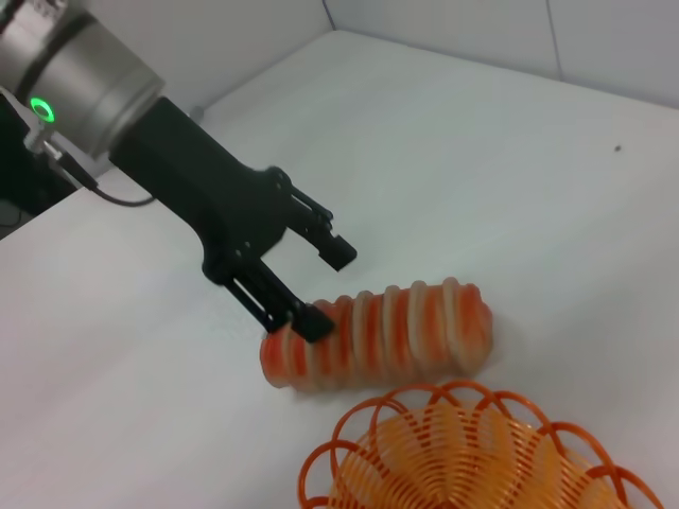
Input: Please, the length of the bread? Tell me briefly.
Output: My estimate is 5.4 inches.
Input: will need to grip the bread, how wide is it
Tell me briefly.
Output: 2.2 inches, roughly.
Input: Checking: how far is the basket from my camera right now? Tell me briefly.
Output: Roughly 12.2 inches.
